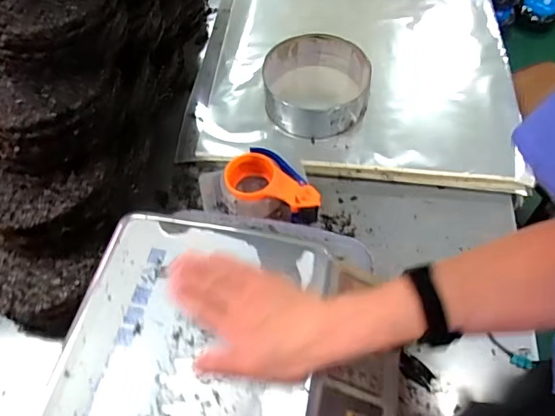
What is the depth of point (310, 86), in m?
0.880
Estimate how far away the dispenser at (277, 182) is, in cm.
74.8
